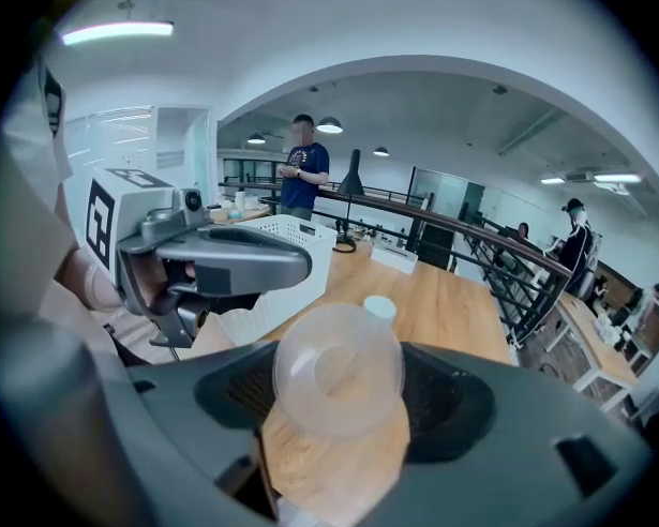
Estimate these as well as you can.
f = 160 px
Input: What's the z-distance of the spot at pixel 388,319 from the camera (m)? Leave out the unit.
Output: 0.339
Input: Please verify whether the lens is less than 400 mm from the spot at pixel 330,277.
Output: nope
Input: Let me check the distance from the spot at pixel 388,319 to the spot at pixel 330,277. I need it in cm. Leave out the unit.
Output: 31.1
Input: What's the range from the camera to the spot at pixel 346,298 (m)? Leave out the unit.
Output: 0.519
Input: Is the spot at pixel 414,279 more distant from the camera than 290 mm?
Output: yep
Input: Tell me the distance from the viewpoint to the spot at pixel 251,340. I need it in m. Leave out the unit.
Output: 0.331
